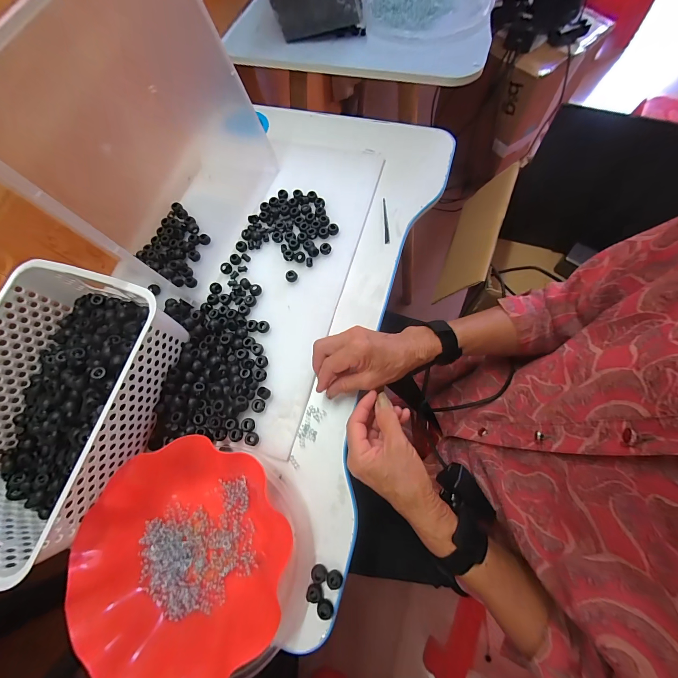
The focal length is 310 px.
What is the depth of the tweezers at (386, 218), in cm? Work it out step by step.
Edges: (385, 198), (387, 244)
Real size across the view: about 7.5 cm
Size in the image = sqrt((387 - 385)^2 + (244 - 198)^2) = 46 px
Distance from the camera = focal length * real size / size in the image = 310 * 7.5 / 46 = 50.5 cm
